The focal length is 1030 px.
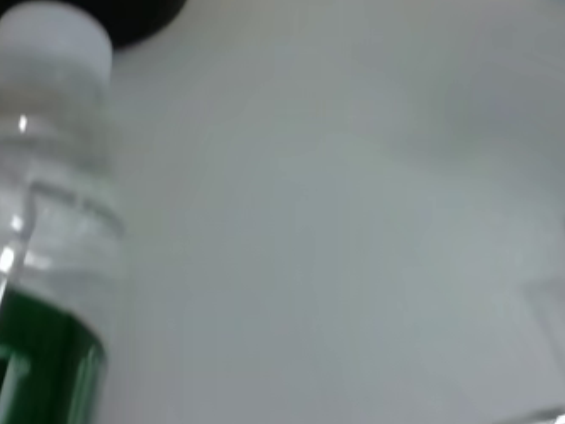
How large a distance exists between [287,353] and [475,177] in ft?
0.27

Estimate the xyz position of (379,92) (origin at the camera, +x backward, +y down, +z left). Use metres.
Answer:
(-0.323, -0.037, -0.030)

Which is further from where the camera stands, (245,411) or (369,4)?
(369,4)

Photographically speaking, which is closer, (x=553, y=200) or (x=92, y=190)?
(x=92, y=190)

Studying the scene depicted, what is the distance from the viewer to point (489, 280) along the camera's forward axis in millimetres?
285

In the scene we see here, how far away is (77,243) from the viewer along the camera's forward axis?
0.737 ft

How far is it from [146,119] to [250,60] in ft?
0.13

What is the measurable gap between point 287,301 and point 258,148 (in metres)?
0.05

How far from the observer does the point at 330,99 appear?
319 mm

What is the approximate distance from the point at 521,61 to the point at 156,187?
0.13 metres

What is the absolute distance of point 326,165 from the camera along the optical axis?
11.95 inches

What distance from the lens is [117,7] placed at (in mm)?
310

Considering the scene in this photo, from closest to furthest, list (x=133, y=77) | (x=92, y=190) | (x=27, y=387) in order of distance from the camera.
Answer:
(x=27, y=387), (x=92, y=190), (x=133, y=77)

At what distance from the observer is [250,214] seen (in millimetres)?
291

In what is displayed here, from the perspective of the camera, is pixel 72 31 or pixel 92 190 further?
pixel 72 31

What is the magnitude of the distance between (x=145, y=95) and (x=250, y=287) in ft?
0.25

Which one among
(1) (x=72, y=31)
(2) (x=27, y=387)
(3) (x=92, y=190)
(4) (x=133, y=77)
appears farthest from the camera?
(4) (x=133, y=77)

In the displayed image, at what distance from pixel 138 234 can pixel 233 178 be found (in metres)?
0.03

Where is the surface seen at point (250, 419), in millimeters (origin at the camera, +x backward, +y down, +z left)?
(-255, 51, 8)

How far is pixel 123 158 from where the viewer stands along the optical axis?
0.30 metres

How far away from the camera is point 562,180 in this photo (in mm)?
308

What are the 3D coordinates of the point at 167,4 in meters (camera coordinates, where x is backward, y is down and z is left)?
(-0.326, -0.066, 0.037)

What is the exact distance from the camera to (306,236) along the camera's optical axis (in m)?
0.29
